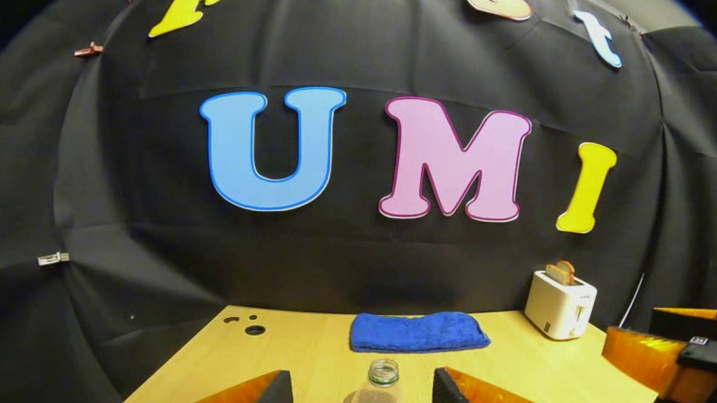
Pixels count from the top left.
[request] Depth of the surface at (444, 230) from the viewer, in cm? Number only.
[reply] 65.6
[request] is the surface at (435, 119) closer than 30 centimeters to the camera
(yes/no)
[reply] No.
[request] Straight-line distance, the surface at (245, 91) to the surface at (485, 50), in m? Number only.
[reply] 0.593
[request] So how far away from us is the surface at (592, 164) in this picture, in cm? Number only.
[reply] 60.0
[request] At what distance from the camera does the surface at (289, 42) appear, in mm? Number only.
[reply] 587
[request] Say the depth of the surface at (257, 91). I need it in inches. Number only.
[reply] 23.5
